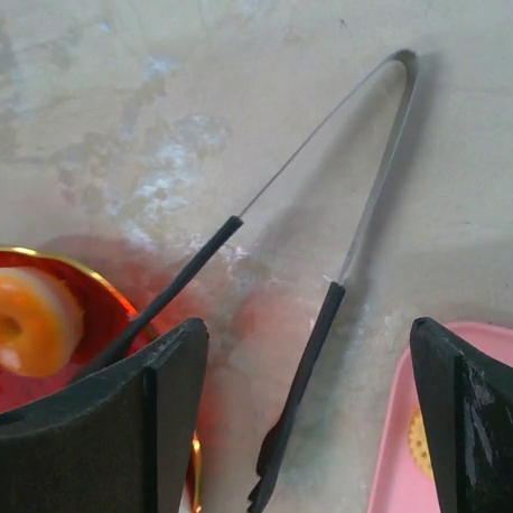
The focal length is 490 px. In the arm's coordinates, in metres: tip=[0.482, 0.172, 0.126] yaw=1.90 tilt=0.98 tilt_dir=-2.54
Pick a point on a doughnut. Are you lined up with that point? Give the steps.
Doughnut: pixel (22, 308)
Where the gripper would land, going straight down: (384, 312)
Offset right in the picture ~ -0.193 m
Offset up in the picture ~ 0.000 m
Picture right, in the arm's axes = (cos(yaw), sin(yaw)) = (cos(1.90), sin(1.90)) = (-0.323, 0.946)
Picture up, in the arm's axes = (-sin(yaw), cos(yaw)) = (-0.946, -0.323)
Move = offset right * picture right + offset up * picture up = -0.193 * (-0.323, 0.946) + 0.000 * (-0.946, -0.323) = (0.062, -0.183) m
Target = tip + move = (0.482, 0.172) + (0.062, -0.183) = (0.544, -0.011) m
Length of the move = sqrt(0.062**2 + (-0.183)**2) = 0.193 m
Lined up (within 0.02 m)? 0.193 >= 0.02, so no
